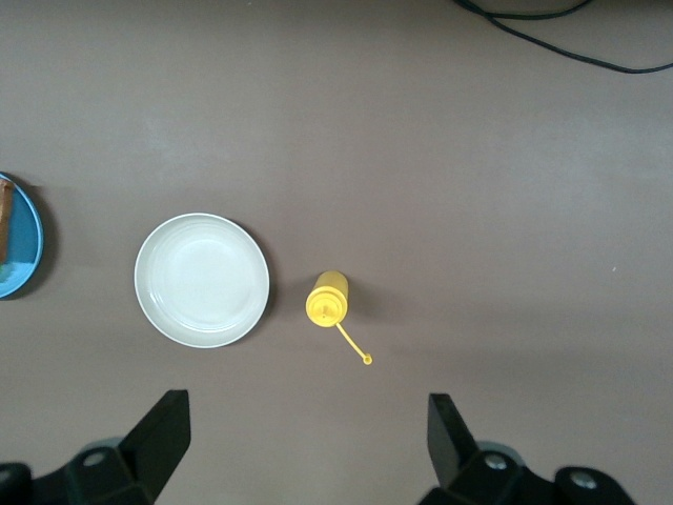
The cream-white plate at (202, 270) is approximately 19.6 centimetres in width.
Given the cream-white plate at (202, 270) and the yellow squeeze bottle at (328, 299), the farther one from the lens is the cream-white plate.
